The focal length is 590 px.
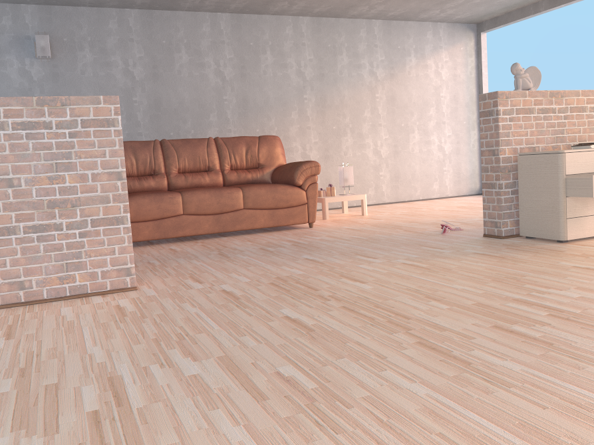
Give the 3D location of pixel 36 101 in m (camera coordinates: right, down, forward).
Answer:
(-1.32, -0.61, 3.01)

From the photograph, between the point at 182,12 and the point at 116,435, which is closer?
the point at 116,435

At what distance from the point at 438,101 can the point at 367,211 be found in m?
2.24

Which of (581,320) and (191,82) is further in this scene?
(191,82)

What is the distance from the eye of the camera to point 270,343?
6.99ft

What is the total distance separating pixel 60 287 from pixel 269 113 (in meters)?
4.62

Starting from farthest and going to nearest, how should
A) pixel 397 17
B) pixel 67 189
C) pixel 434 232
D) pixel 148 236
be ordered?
1. pixel 397 17
2. pixel 148 236
3. pixel 434 232
4. pixel 67 189

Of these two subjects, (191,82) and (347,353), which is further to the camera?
(191,82)

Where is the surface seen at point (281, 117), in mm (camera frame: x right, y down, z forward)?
(-191, -1314, 7394)

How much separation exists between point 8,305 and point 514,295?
246cm

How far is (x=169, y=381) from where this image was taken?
1.81 m

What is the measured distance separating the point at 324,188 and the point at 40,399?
241 inches

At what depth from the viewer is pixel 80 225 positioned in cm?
313

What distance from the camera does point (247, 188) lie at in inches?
216

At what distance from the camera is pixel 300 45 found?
7.42 meters

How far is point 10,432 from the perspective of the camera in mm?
1531

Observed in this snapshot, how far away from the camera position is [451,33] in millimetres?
8277

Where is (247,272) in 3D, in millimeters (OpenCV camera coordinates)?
(-296, 303, 3569)

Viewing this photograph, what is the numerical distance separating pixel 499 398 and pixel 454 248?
8.28ft

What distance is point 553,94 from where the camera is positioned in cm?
432

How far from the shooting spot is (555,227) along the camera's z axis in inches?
153

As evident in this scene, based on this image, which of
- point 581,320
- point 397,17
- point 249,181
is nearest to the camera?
point 581,320

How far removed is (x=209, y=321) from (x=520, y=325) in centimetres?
123
